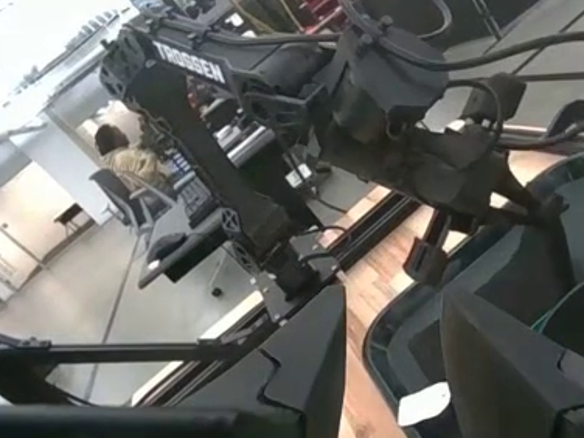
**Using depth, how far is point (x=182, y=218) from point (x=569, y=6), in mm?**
3633

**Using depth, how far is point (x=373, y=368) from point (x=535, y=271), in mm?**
190

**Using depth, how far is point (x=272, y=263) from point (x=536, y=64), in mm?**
3141

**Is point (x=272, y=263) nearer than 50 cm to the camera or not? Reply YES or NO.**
NO

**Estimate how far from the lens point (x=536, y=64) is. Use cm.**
316.9

